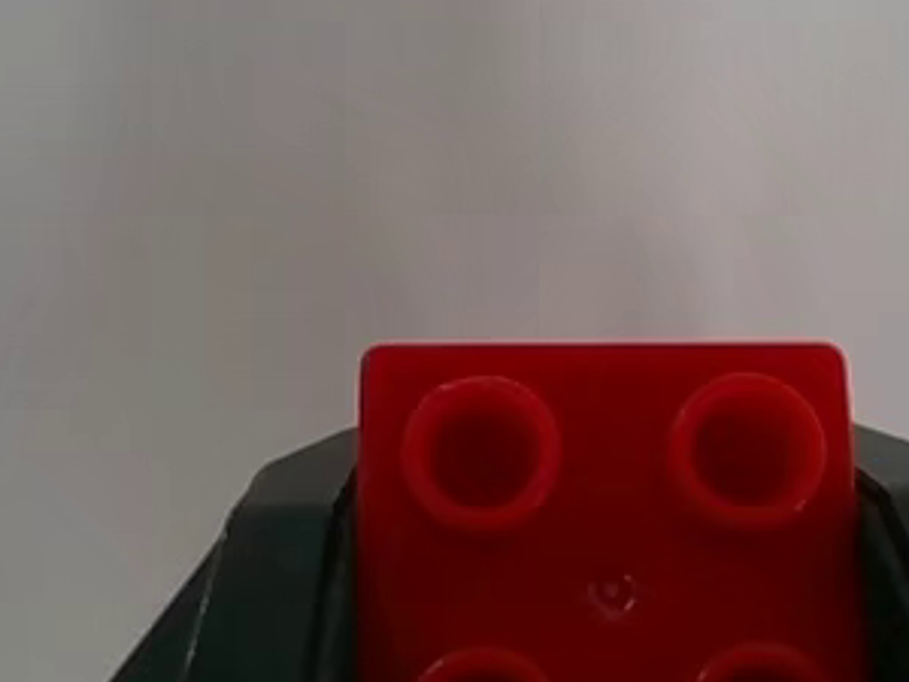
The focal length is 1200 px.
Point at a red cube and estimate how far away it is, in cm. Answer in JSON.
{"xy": [616, 665], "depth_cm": 7.3}
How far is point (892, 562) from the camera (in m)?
0.070
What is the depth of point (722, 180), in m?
0.156
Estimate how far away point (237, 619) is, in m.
0.066
